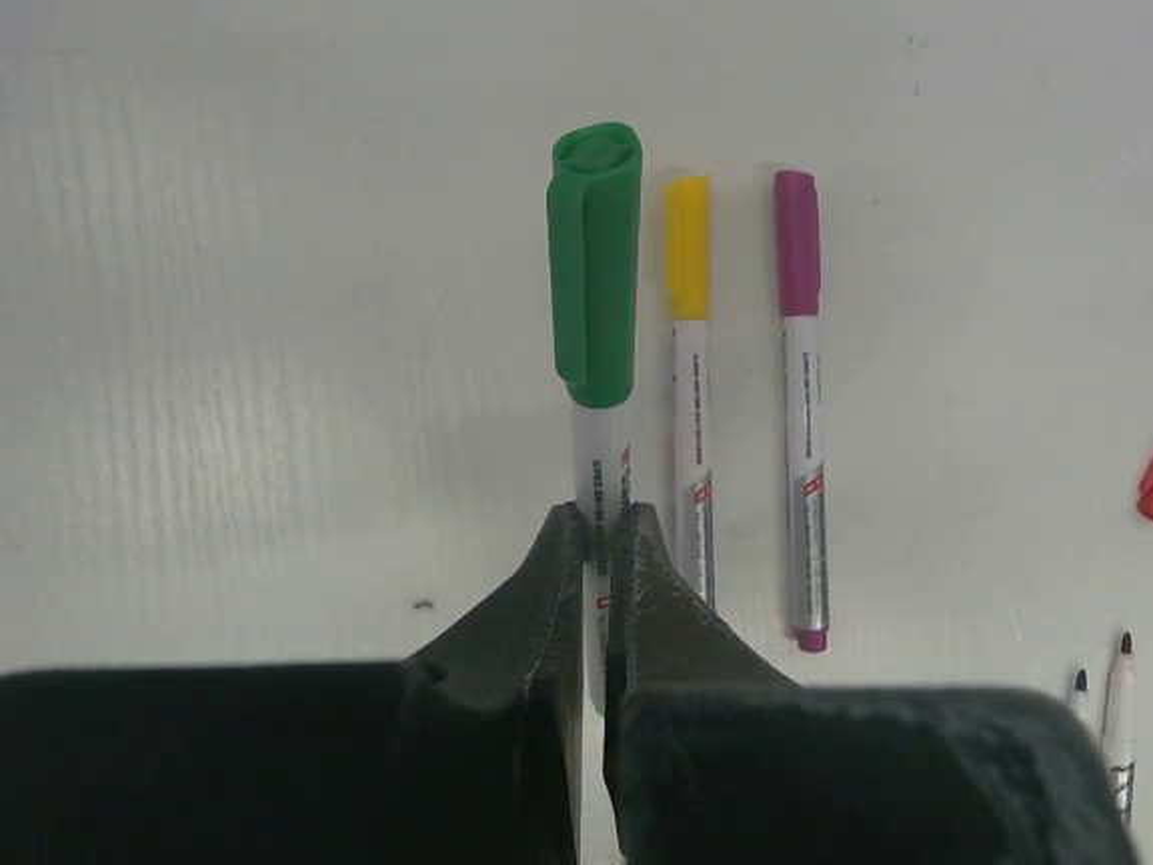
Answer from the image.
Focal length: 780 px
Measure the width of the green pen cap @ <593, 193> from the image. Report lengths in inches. About 0.5 inches across.
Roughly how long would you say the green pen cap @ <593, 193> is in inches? Somewhere around 1.8 inches.
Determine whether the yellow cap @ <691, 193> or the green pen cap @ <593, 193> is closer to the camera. The green pen cap.
